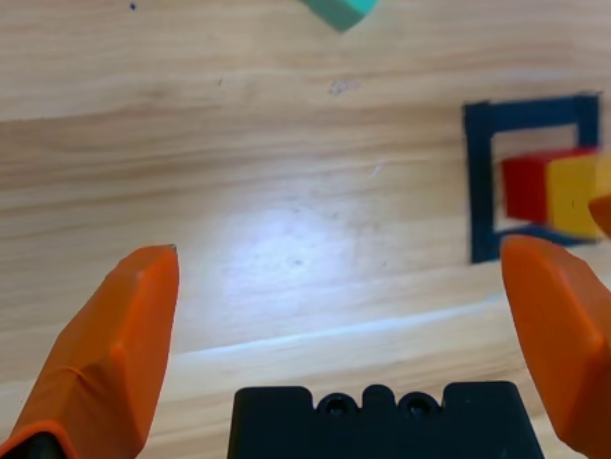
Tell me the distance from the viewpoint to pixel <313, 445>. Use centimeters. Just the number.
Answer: 7.3
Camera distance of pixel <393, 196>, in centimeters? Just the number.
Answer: 33.3
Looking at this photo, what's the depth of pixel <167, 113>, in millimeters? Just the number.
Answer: 297
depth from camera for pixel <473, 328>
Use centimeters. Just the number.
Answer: 35.9
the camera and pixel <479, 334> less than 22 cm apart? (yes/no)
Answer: no
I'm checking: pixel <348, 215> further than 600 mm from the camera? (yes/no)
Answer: no
